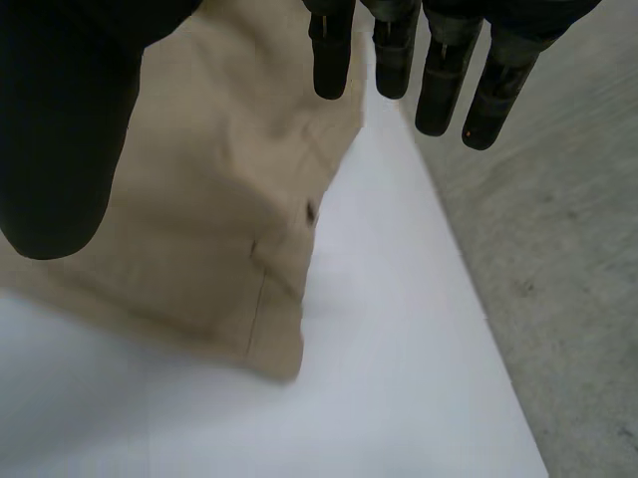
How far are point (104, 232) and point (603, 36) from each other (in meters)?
0.695

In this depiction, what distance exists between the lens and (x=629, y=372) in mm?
485

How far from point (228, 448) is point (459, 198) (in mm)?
574

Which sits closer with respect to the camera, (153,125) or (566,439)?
(153,125)

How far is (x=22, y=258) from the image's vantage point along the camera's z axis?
174 mm

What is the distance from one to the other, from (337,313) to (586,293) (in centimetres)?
40.4

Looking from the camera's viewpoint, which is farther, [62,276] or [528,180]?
[528,180]

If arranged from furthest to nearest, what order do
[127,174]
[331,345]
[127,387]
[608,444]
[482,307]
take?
[482,307], [608,444], [331,345], [127,174], [127,387]

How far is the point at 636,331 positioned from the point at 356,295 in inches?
15.43

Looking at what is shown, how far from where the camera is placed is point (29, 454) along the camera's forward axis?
147mm

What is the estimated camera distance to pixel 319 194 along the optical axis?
0.379 metres

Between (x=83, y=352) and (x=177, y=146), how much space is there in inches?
5.56

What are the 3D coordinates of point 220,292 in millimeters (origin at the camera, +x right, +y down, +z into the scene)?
(-59, 35, 246)

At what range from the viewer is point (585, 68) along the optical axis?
569mm

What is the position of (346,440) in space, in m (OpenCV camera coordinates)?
(0.021, 0.141, 0.268)

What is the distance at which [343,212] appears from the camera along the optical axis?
403mm

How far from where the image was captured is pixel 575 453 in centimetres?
50.7

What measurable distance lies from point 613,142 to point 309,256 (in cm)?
48.4

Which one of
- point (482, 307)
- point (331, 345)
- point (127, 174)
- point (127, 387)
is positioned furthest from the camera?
point (482, 307)

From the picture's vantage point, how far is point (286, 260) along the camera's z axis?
0.298 m

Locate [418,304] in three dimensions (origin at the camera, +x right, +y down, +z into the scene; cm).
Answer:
(11.6, 7.7, 44.4)

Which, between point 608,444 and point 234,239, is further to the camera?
point 608,444

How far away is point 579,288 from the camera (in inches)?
20.97
